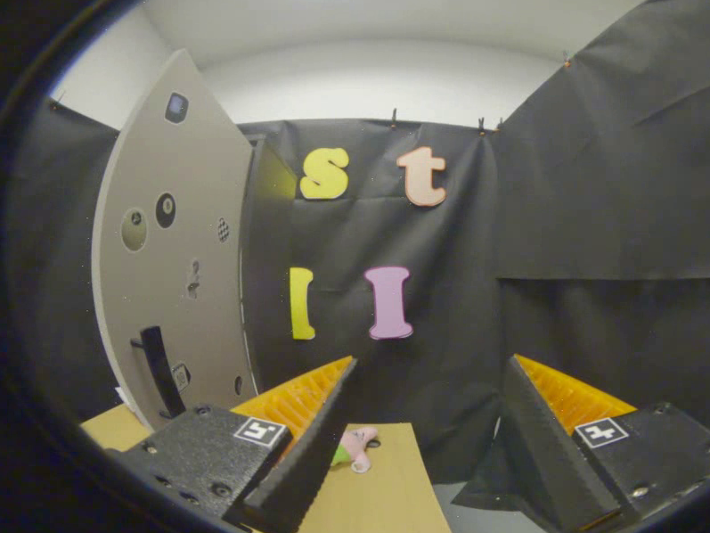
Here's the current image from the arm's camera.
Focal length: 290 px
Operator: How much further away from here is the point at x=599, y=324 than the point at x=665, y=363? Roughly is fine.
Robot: 21 centimetres
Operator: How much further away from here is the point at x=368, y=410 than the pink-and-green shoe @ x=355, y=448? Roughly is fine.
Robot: 41 centimetres
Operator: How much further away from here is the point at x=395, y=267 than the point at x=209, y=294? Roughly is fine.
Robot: 64 centimetres
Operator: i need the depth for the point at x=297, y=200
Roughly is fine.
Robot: 117 centimetres
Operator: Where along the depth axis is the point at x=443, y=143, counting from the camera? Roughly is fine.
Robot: 110 centimetres
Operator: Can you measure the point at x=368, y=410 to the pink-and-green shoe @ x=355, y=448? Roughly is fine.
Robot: 42 centimetres
